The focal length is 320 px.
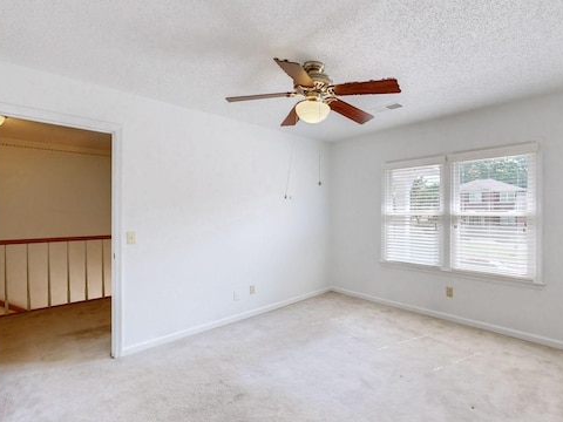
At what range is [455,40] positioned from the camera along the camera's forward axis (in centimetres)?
207

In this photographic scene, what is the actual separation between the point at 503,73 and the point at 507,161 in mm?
1079

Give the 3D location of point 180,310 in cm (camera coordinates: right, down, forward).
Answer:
(-107, 106, 351)

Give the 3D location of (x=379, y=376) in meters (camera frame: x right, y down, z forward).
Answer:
(0.80, 1.34, 2.52)

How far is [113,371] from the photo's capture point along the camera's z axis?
2.82 meters

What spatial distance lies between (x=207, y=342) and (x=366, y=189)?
2.95 meters

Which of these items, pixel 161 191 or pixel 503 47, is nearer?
pixel 503 47

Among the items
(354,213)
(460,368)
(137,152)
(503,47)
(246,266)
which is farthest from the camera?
(354,213)

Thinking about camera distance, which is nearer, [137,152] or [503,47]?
[503,47]

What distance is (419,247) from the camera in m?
4.03

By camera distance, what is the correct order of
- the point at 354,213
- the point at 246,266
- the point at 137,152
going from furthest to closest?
the point at 354,213, the point at 246,266, the point at 137,152

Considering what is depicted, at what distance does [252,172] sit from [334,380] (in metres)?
2.61

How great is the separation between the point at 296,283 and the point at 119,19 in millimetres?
3685

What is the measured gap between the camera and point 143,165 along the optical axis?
3265mm

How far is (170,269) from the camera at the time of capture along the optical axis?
11.3 ft

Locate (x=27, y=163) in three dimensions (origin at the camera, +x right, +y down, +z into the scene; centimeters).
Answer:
(-408, -77, 550)

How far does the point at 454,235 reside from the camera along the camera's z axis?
143 inches

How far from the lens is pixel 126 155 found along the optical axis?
316 centimetres

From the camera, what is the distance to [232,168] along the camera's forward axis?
3.97m

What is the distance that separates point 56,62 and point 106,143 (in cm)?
315

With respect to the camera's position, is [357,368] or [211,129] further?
[211,129]

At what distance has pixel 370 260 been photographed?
4.61 metres

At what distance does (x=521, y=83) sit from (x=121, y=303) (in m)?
4.19
